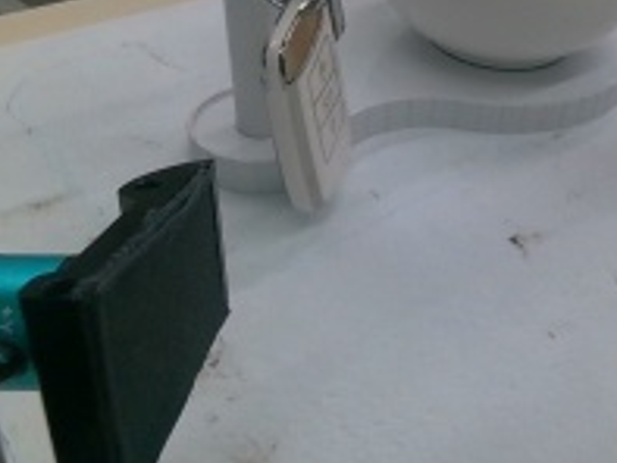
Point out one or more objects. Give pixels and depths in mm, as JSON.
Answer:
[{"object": "fob", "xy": [314, 101], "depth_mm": 223}]

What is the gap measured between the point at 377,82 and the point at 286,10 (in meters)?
0.104

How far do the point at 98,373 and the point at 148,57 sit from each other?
29.7cm

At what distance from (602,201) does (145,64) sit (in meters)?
0.224

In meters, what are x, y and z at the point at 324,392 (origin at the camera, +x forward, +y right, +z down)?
(0.204, 0.005, 0.047)

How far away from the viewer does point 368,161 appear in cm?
28.4

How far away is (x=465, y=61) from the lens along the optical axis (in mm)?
318

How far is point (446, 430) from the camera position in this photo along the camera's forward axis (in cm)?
19.3

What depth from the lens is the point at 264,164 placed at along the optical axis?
0.873 ft

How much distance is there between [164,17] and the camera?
0.379 metres

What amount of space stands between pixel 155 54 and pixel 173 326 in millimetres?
284

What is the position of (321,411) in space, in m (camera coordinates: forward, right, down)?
(0.200, 0.004, 0.052)

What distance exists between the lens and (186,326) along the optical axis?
93 millimetres

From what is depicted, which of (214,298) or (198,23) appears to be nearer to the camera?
(214,298)

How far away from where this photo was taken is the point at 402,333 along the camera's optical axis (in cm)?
21.9

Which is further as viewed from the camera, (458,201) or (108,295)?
(458,201)

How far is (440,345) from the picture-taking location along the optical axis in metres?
0.215

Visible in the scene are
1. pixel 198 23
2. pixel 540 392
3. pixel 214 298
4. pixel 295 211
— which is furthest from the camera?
pixel 198 23
